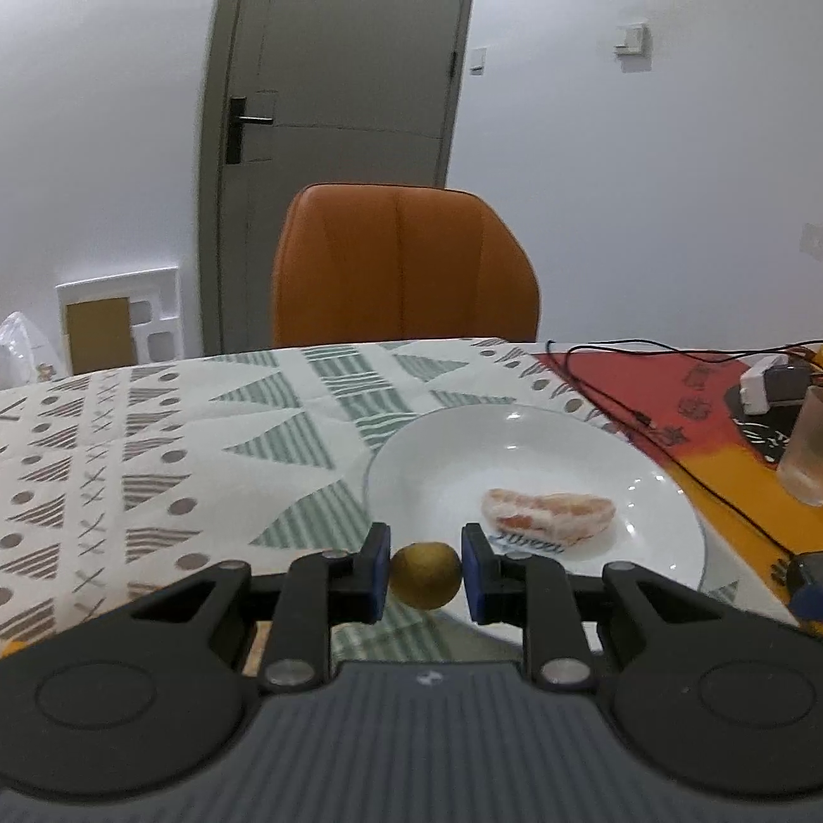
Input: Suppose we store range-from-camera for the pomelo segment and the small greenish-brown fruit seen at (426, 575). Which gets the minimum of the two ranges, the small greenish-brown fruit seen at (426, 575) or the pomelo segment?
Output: The small greenish-brown fruit
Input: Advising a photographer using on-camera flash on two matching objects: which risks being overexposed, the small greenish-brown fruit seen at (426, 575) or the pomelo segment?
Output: The small greenish-brown fruit
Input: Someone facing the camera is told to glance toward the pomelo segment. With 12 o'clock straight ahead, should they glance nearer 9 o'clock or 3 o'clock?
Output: 9 o'clock
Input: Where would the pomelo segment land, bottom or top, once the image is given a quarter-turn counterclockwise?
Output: Top
